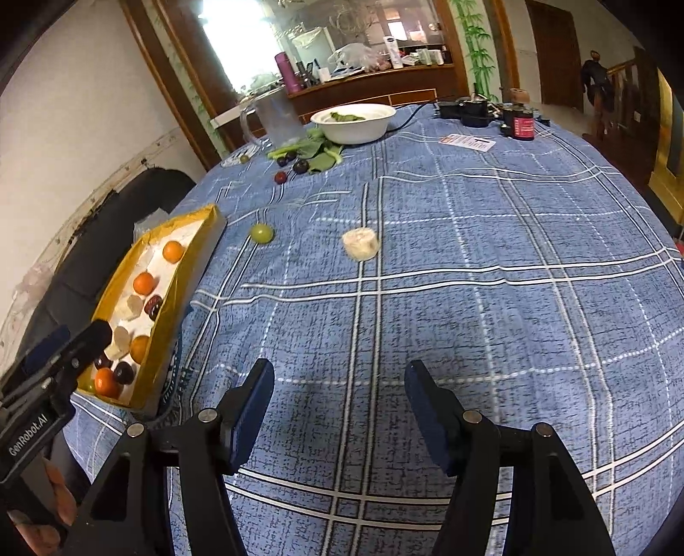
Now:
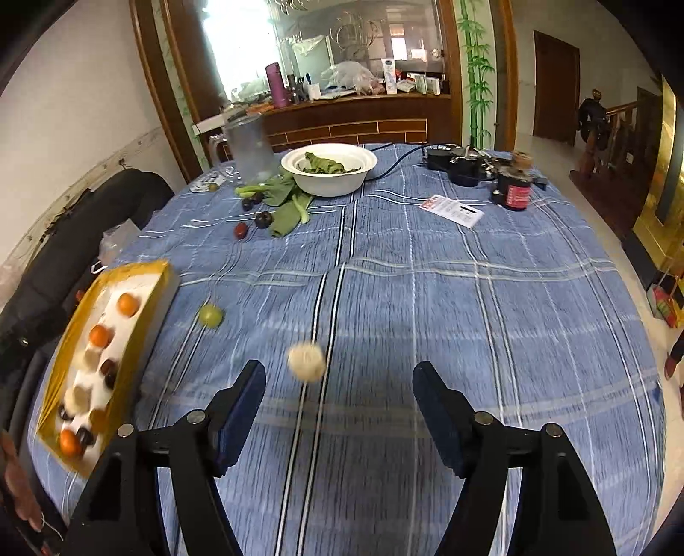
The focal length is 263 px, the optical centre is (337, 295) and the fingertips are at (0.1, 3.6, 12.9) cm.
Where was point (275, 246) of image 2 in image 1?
[316, 180]
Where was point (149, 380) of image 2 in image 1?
[200, 296]
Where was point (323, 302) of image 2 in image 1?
[368, 200]
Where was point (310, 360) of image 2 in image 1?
[363, 236]
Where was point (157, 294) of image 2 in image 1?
[205, 230]
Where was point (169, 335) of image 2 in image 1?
[220, 258]
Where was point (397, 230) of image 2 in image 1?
[423, 156]
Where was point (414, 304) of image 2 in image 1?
[448, 198]
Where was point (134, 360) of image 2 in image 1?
[182, 288]
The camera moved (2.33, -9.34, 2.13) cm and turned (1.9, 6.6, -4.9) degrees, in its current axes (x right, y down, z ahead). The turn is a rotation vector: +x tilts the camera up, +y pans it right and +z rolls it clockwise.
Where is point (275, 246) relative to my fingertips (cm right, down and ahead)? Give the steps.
Same point in image 1: (316, 180)
Lens distortion: too large to triangulate
Depth ≈ 32.5 cm
Right of the camera ≈ -7.9 cm
Down from the camera ≈ -6.2 cm
From the fingertips = (right, down, depth) - fingertips = (-7.9, -6.2, 32.5) - (0.1, 3.6, 12.9) = (-8.0, -9.8, 19.6) cm
Is that point where the fingertips would close? no
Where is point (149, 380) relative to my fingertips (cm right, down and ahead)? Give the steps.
Same point in image 1: (200, 296)
Lens distortion: too large to triangulate
Depth ≈ 21.0 cm
Right of the camera ≈ -19.5 cm
Down from the camera ≈ 8.9 cm
From the fingertips = (right, down, depth) - fingertips = (-19.5, 8.9, 21.0) - (0.1, 3.6, 12.9) = (-19.6, 5.3, 8.1) cm
Is that point where the fingertips would close? no
